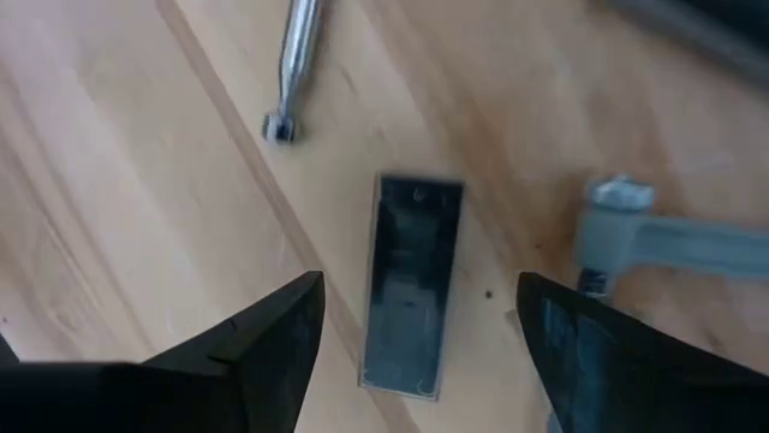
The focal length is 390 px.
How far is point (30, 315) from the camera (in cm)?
15.2
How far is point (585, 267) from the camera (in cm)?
9.9
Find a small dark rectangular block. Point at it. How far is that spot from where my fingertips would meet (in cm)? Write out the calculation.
Where the fingertips would meet: at (424, 285), depth ≈ 10.9 cm
Small dark rectangular block: at (410, 285), depth ≈ 11.1 cm
Forward = object depth - fingertip depth = 11.1 - 10.9 = 0.2 cm
Right of the fingertips ≈ -0.4 cm
Down from the fingertips ≈ 0.1 cm
Total distance = √(forward² + right² + down²) = √(0.2² + (-0.4)² + 0.1²) = 0.5 cm
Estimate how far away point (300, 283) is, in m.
0.095
